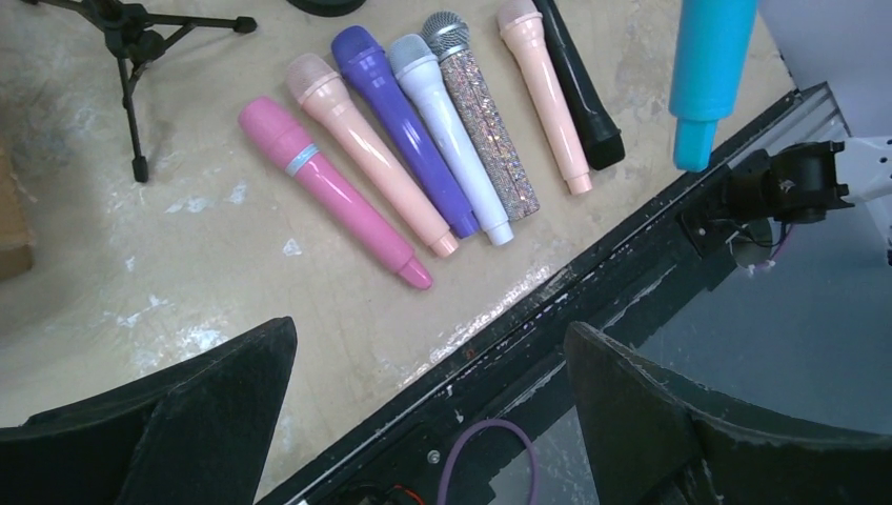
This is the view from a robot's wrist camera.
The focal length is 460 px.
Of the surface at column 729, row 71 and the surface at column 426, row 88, the surface at column 426, row 88 is lower.
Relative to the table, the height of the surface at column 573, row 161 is 1.1 inches.
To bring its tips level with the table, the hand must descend 12.4 inches.
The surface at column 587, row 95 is 1.5 inches above the table.
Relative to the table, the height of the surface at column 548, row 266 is 0.0 inches.
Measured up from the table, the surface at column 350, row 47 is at 1.7 inches.
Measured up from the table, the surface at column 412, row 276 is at 0.9 inches.
